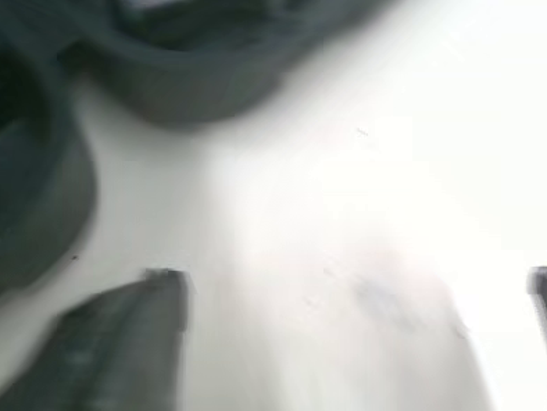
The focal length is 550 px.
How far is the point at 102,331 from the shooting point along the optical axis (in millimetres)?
68

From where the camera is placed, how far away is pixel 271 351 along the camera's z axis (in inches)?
4.90

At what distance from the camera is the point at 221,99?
0.137 metres

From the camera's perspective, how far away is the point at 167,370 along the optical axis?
0.086 metres

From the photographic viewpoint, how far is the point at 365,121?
152mm

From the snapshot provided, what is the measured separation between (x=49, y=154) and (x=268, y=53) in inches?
2.17

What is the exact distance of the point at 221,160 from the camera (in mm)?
146

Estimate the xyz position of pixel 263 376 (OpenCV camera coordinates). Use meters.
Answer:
(-0.002, 0.038, 0.122)

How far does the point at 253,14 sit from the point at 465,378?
0.103 m

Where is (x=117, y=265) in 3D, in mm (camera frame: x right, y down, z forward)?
(-37, 14, 134)

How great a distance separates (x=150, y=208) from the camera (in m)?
0.140

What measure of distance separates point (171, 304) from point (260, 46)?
7.1 cm

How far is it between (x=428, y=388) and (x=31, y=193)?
92 mm

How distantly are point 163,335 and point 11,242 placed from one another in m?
0.038

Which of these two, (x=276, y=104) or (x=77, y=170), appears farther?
(x=276, y=104)

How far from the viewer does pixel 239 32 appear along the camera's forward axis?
14.0 centimetres

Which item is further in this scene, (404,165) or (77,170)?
(404,165)

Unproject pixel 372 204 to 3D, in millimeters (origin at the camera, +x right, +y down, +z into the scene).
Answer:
(26, 0, 140)

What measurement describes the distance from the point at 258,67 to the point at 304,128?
2.4 cm

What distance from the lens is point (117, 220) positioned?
0.139 m

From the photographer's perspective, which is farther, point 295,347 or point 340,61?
point 340,61
